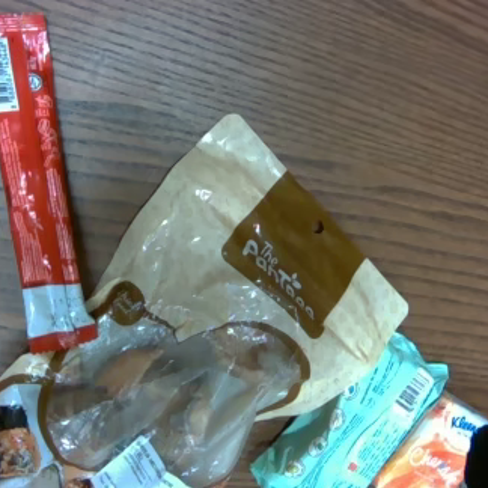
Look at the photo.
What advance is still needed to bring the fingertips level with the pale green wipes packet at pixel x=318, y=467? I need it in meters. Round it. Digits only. 0.14
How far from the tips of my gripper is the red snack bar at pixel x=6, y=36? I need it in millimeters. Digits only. 212
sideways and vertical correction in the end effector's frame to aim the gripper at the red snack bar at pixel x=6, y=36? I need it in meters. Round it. 0.10 to the left, then 0.08 up
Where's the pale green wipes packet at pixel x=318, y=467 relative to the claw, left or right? right
